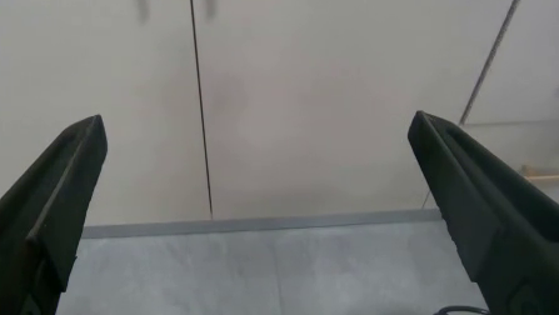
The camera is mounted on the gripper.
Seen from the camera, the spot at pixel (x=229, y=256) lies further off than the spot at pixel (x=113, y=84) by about 303 mm.
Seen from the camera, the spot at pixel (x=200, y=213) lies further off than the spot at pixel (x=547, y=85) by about 103 mm.
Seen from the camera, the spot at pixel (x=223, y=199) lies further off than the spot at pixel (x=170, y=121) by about 140 mm.
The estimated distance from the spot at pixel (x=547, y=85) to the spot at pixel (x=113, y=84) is 633 mm.
